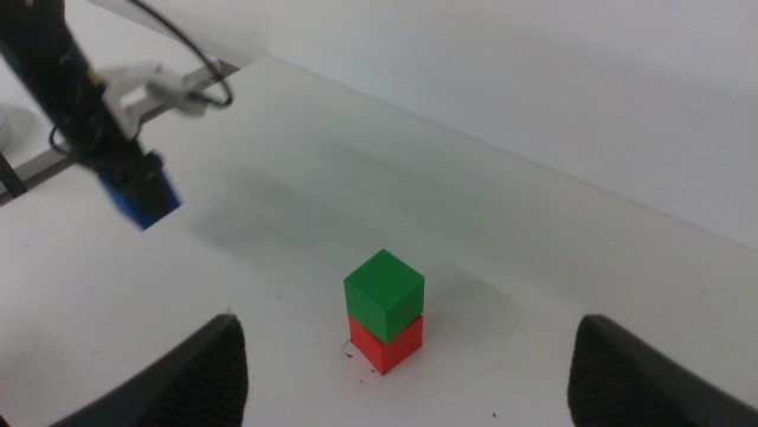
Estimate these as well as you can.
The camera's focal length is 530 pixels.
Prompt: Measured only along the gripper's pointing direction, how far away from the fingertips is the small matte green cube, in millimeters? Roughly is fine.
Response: Approximately 299 mm.

